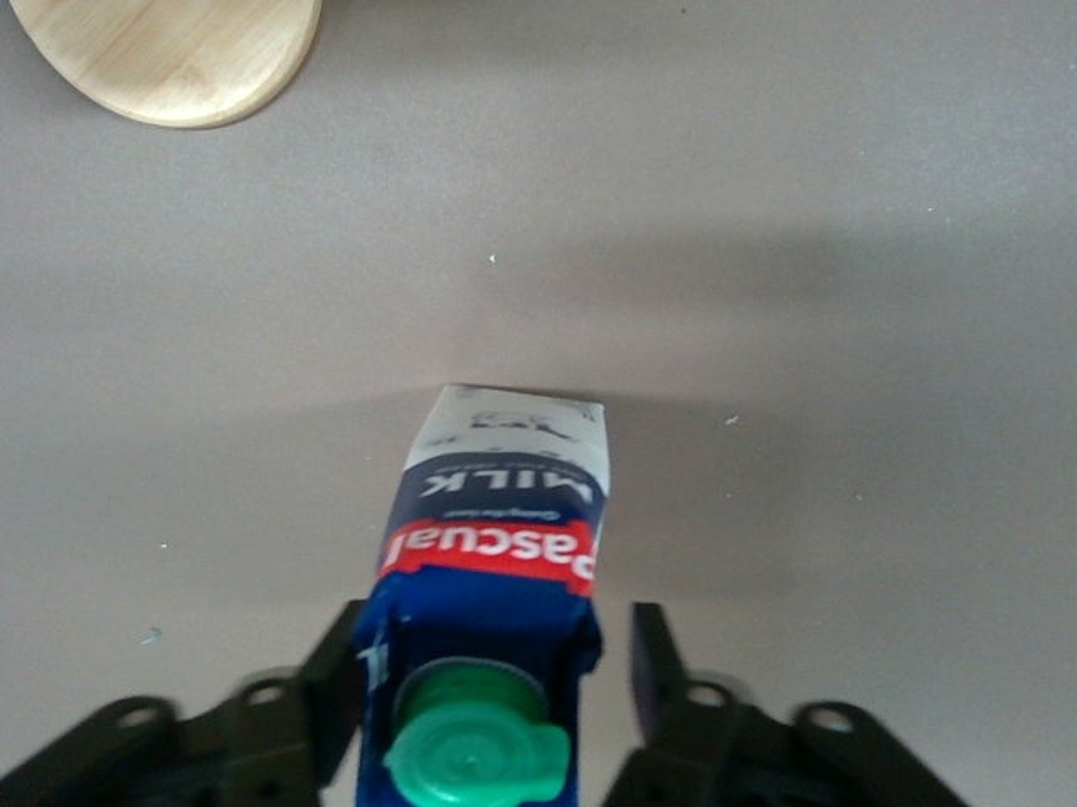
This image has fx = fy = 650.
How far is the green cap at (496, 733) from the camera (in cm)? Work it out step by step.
Physical size ≈ 3.3 cm
Endpoints: (397, 733), (566, 733)
Size in the image = 566 - 397 = 169 px
Depth = focal length · physical size / size in the image = 650 · 3.3 / 169 = 12.7 cm
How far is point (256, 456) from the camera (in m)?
0.320
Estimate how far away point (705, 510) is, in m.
0.322
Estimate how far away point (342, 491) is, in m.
0.325
